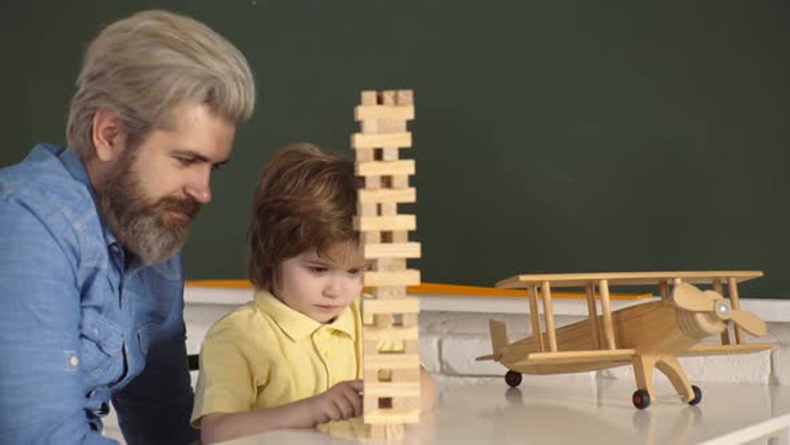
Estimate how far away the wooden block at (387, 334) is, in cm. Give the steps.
Opposite edges: (362, 333), (418, 333)
Actual size ≈ 7.3 cm
Size in pixels = 418 − 362 = 56 px
Focal length ≈ 1880 px
Distance = focal length × actual size / size in pixels = 1880 × 7.3 / 56 = 245.1 cm
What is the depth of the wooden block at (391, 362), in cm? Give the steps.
Opposite edges: (362, 362), (420, 361)
Actual size ≈ 7.4 cm
Size in pixels = √((420 − 362)² + (362 − 361)²) = 58 px
Distance = focal length × actual size / size in pixels = 1880 × 7.4 / 58 = 239.9 cm
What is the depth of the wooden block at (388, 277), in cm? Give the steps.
Opposite edges: (363, 278), (420, 277)
Actual size ≈ 7.2 cm
Size in pixels = √((420 − 363)² + (278 − 277)²) = 57 px
Distance = focal length × actual size / size in pixels = 1880 × 7.2 / 57 = 237.5 cm
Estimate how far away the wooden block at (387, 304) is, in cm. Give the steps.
Opposite edges: (362, 307), (419, 305)
Actual size ≈ 7.3 cm
Size in pixels = √((419 − 362)² + (307 − 305)²) = 57 px
Distance = focal length × actual size / size in pixels = 1880 × 7.3 / 57 = 240.8 cm
